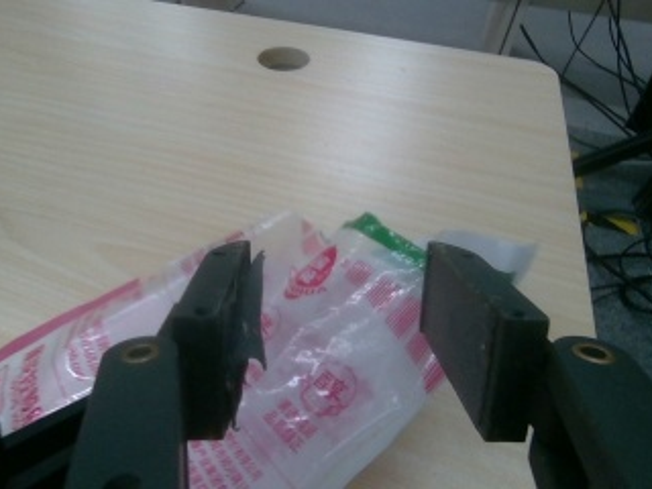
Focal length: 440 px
d(the bag at column 51, row 357, pixel column 47, row 121) (m) = 0.264
the bag at column 51, row 357 depth (m) = 0.153
depth to pixel column 119, row 157 (m) = 0.312
